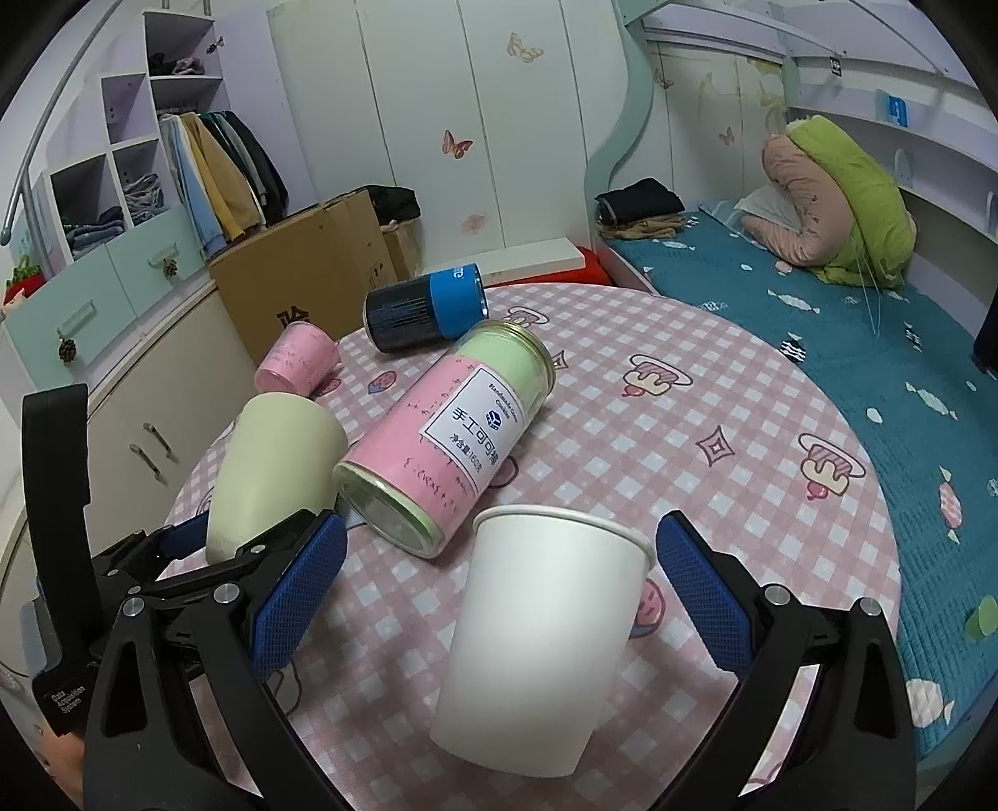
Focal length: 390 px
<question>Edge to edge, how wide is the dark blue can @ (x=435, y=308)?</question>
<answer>6.2 cm</answer>
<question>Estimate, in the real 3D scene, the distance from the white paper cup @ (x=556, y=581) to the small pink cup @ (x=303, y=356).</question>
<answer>30.5 cm</answer>
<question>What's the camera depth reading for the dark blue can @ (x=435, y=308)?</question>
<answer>32.6 cm</answer>
